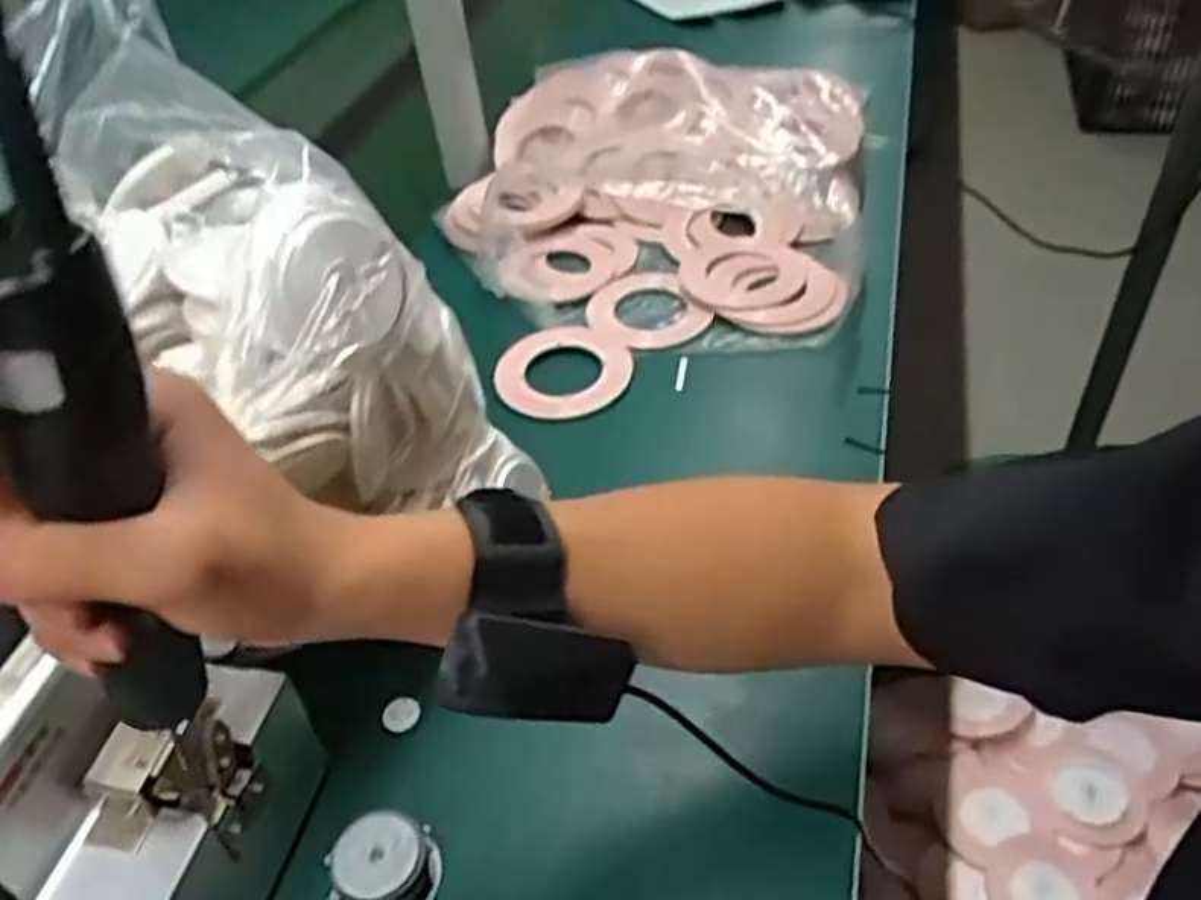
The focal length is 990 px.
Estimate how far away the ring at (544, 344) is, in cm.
74.0
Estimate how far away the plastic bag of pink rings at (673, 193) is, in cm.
87.8
